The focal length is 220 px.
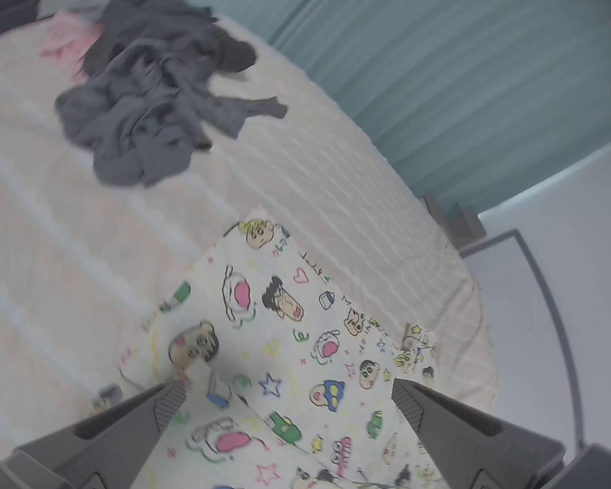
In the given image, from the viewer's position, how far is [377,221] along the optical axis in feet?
1.947

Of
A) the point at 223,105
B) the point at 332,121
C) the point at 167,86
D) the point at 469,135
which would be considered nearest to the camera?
the point at 167,86

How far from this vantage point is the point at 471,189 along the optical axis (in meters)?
1.380

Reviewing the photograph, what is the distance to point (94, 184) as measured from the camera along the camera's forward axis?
6.76 inches

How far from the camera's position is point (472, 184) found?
135.4 centimetres

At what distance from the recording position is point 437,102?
1.083 m

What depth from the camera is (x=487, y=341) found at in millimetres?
635

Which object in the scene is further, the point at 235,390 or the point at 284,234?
the point at 284,234

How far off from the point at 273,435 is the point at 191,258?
7.69 inches

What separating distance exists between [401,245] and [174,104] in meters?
0.635

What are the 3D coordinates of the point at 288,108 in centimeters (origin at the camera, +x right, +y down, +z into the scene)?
(-4.2, -38.0, 57.4)

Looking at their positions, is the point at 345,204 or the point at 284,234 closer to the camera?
the point at 284,234

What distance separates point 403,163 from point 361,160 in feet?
2.664

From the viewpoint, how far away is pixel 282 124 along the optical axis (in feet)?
1.644

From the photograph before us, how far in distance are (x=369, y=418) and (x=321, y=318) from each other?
172mm

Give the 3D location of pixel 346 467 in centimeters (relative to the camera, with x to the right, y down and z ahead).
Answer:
(5.8, 27.5, 19.0)

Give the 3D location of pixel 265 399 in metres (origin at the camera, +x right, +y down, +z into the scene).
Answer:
(-0.039, 0.155, 0.186)

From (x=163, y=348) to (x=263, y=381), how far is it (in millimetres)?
106

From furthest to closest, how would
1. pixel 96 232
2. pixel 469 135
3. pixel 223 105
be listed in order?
pixel 469 135 → pixel 223 105 → pixel 96 232

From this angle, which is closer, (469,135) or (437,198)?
(469,135)

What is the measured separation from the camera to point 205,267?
0.216 m

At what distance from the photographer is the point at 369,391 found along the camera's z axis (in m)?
0.284

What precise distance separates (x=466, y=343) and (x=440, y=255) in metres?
0.405
